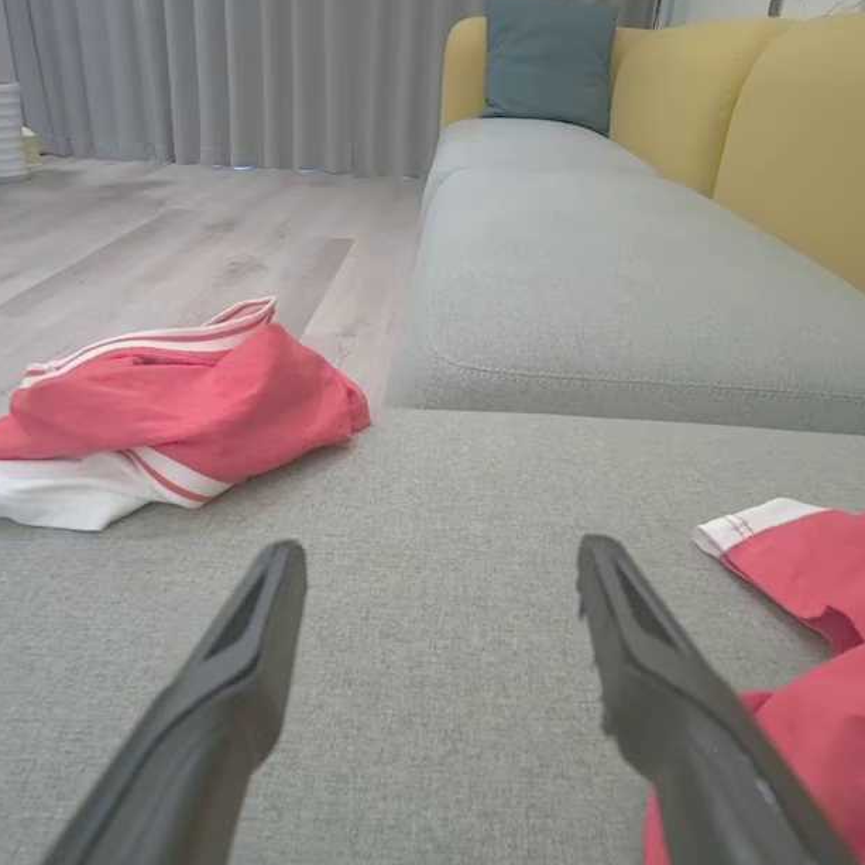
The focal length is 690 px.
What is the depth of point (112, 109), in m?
3.340
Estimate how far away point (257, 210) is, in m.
2.592
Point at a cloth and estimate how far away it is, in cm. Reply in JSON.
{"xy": [171, 411], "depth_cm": 31.7}
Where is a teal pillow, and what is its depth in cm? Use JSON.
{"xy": [546, 34], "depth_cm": 237.5}
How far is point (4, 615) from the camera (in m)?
0.263
